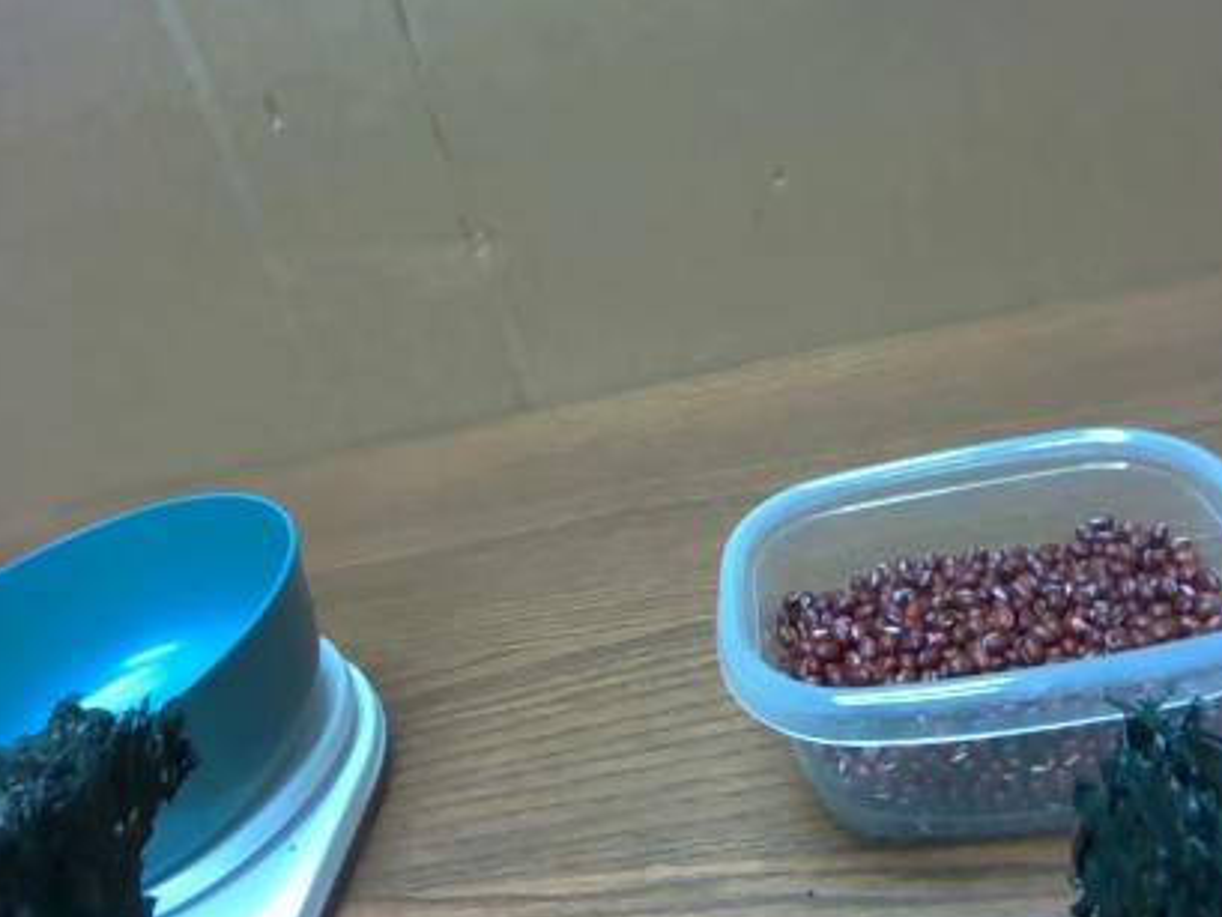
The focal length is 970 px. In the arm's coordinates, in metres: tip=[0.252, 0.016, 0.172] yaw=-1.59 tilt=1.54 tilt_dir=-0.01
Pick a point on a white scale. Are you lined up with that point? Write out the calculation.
White scale: at (243, 894)
Spot straight below the gripper: below the picture
Gap right in the picture ≈ -0.174 m
Gap up in the picture ≈ 0.137 m
Picture right, in the arm's axes = (cos(yaw), sin(yaw)) = (cos(-1.59), sin(-1.59)) = (-0.019, -1.000)
Picture up, in the arm's axes = (-sin(yaw), cos(yaw)) = (1.000, -0.019)
Move = gap right × picture right + gap up × picture up = -0.174 × (-0.019, -1.000) + 0.137 × (1.000, -0.019) = (0.140, 0.171) m
New position = tip + move = (0.252, 0.016) + (0.140, 0.171) = (0.392, 0.187) m
Distance to move = √(0.140² + 0.171²) = 0.221 m
Lined up (within 0.02 m)? 0.221 ≥ 0.02, so no
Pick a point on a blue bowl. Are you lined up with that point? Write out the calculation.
Blue bowl: at (156, 607)
Spot straight below the gripper: below the picture
Gap right in the picture ≈ -0.242 m
Gap up in the picture ≈ 0.253 m
Picture right, in the arm's axes = (cos(yaw), sin(yaw)) = (cos(-1.59), sin(-1.59)) = (-0.019, -1.000)
Picture up, in the arm's axes = (-sin(yaw), cos(yaw)) = (1.000, -0.019)
Move = gap right × picture right + gap up × picture up = -0.242 × (-0.019, -1.000) + 0.253 × (1.000, -0.019) = (0.258, 0.237) m
New position = tip + move = (0.252, 0.016) + (0.258, 0.237) = (0.510, 0.253) m
Distance to move = √(0.258² + 0.237²) = 0.350 m
Lined up (within 0.02 m)? 0.350 ≥ 0.02, so no
